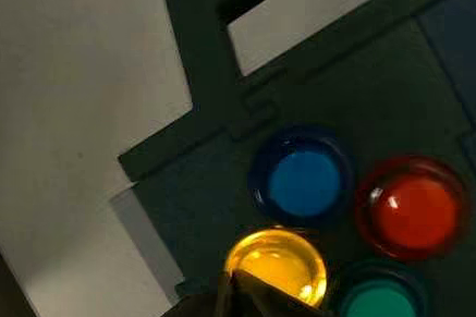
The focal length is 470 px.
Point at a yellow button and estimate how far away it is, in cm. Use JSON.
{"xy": [278, 266], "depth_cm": 14.4}
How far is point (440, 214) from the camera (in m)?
0.130
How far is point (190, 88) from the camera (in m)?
0.144
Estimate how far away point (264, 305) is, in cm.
9.2
